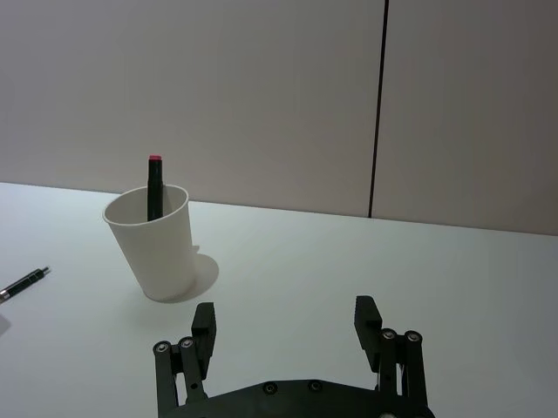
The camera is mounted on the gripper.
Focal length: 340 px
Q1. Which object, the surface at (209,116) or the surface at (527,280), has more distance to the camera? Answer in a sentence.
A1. Between the surface at (527,280) and the surface at (209,116), the one that lies farther from the camera is the surface at (209,116).

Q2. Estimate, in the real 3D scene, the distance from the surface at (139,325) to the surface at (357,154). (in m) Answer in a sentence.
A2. The distance from the surface at (139,325) to the surface at (357,154) is 0.352 meters.

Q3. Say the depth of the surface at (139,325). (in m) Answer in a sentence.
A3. Looking through the camera, the surface at (139,325) is about 0.371 meters away.

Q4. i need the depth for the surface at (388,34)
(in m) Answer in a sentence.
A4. The estimated depth of the surface at (388,34) from the camera is 0.401 meters.

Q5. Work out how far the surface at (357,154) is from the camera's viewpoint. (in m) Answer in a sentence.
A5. The surface at (357,154) has a depth from the camera of 0.486 meters.

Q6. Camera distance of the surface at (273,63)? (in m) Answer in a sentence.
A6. The z-distance from the camera to the surface at (273,63) is 0.453 meters.

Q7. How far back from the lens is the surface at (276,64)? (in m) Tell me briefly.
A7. The depth at the surface at (276,64) is 0.453 meters.

